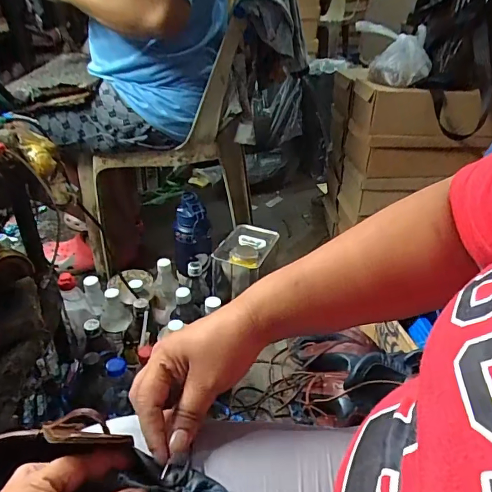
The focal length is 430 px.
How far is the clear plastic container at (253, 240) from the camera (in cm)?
96.7
